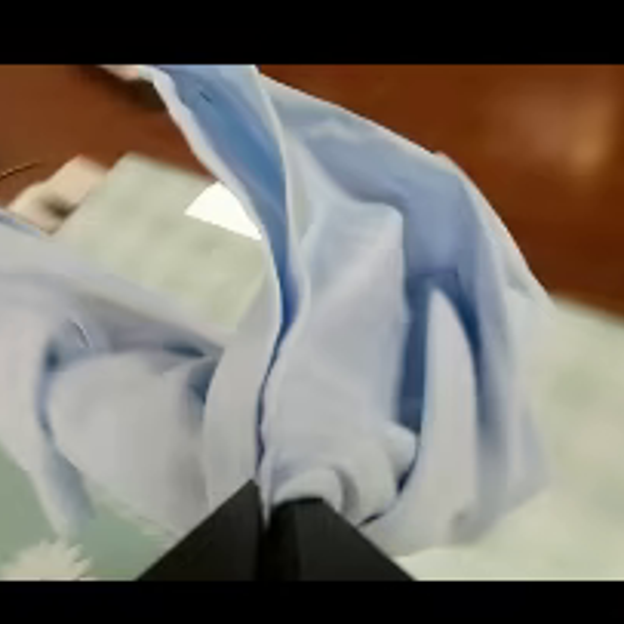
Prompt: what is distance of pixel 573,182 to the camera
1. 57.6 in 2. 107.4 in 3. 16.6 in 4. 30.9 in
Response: 4.

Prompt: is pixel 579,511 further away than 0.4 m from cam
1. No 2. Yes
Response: 2.

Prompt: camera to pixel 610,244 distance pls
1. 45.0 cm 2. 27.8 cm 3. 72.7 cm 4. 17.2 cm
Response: 3.

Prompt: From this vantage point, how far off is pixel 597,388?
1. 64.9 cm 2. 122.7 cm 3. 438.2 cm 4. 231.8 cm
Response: 1.

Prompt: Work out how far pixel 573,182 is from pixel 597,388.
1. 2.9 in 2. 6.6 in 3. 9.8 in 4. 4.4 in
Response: 3.

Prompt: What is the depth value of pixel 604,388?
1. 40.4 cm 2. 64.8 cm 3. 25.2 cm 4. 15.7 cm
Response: 2.

